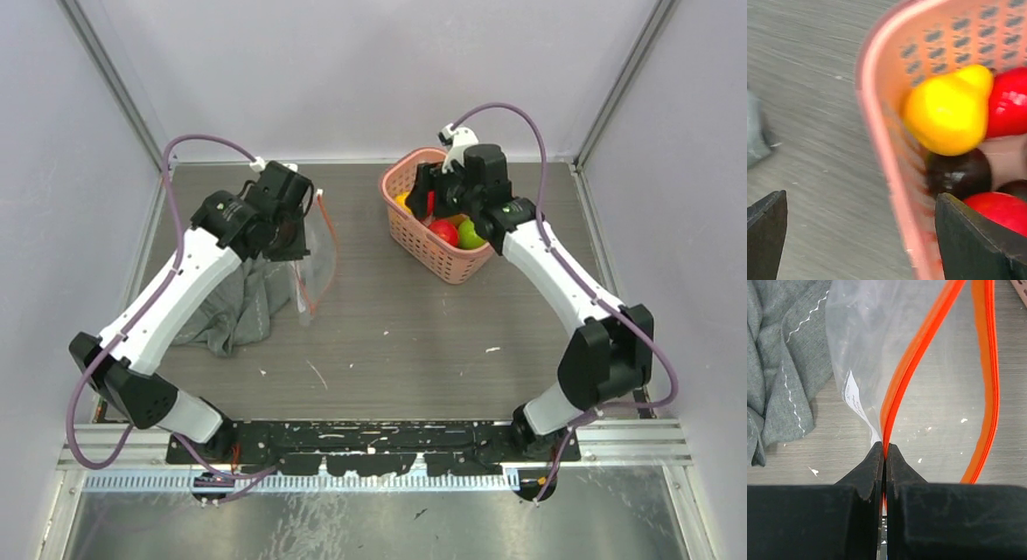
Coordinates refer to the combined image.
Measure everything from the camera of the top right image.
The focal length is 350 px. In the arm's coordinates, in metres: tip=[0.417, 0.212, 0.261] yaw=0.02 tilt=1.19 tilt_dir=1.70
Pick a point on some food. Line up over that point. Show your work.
Food: at (948, 111)
Going straight down, the gripper lands at: (919, 238)
Error right in the picture ≈ 0.041 m
Error up in the picture ≈ 0.088 m
Picture right, in the arm's axes = (cos(yaw), sin(yaw)) = (cos(0.02), sin(0.02)) = (1.000, 0.020)
Picture up, in the arm's axes = (-sin(yaw), cos(yaw)) = (-0.020, 1.000)
Move = error right · picture right + error up · picture up = 0.041 · (1.000, 0.020) + 0.088 · (-0.020, 1.000) = (0.039, 0.089) m
Target = tip + move = (0.417, 0.212) + (0.039, 0.089) = (0.456, 0.301) m
Distance to move = √(0.039² + 0.089²) = 0.097 m
Lined up to begin with (within 0.02 m)? 0.097 ≥ 0.02, so no
